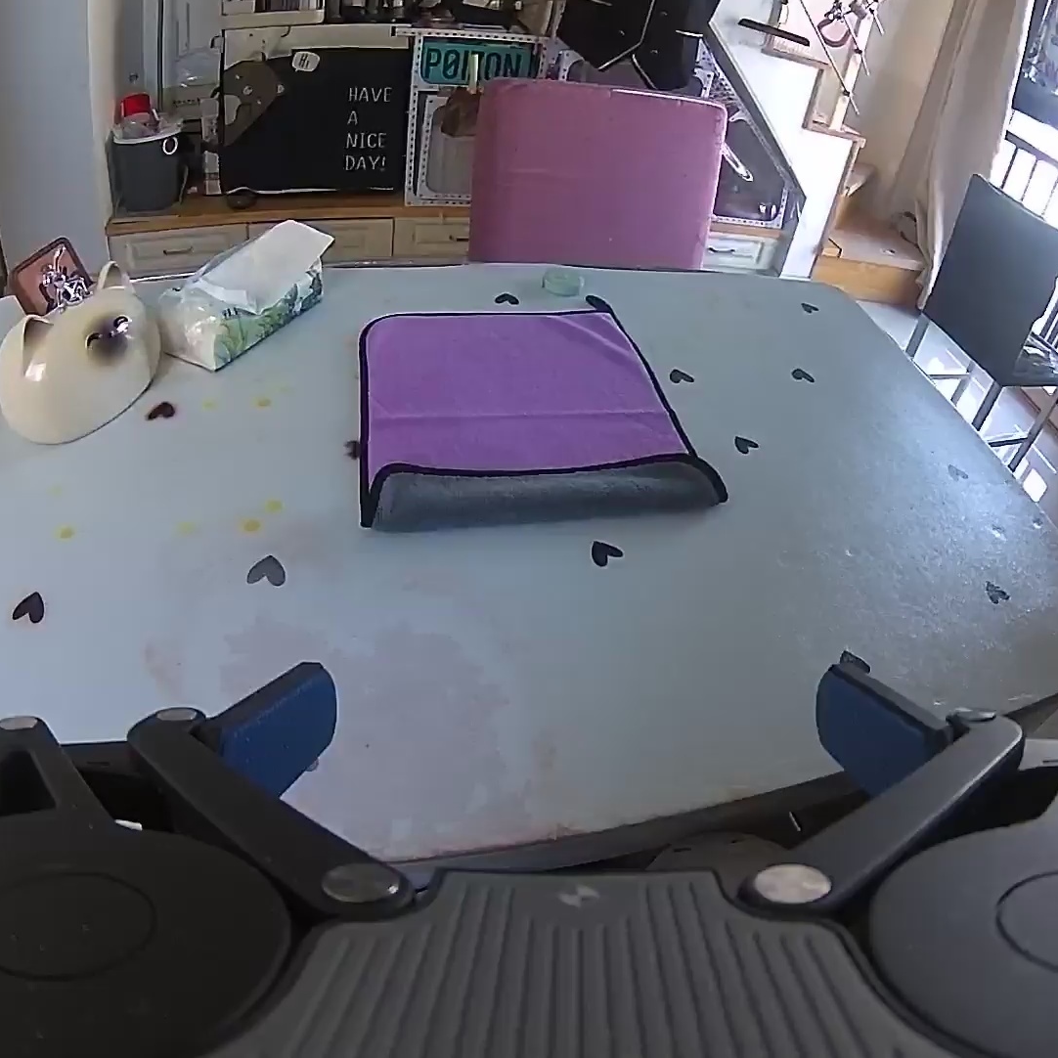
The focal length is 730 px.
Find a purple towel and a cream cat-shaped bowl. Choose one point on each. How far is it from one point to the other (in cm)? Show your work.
Purple towel: pixel (493, 416), depth ≈ 65.1 cm
Cream cat-shaped bowl: pixel (69, 372), depth ≈ 51.0 cm
Gap in the image plane ≈ 36.1 cm
Depth gap = 65.1 - 51.0 = 14.1 cm
Straight-line distance = sqrt(gap in the image plane^2 + depth gap^2) = sqrt(36.1^2 + 14.1^2) = 38.8 cm
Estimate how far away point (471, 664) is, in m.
0.466
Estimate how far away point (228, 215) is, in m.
2.016
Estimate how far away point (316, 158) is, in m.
2.032
